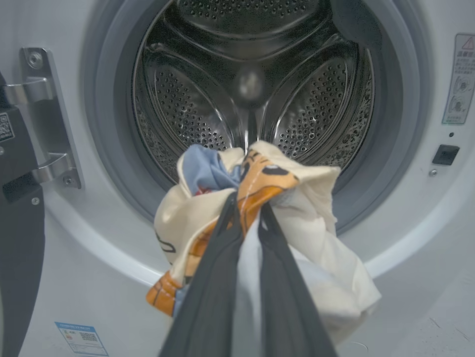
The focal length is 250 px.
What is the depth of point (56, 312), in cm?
37.3
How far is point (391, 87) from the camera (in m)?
0.235
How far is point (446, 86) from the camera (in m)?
0.220
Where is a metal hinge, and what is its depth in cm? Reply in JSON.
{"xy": [32, 94], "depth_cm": 20.0}
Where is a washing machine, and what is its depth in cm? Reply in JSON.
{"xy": [408, 92], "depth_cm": 21.9}
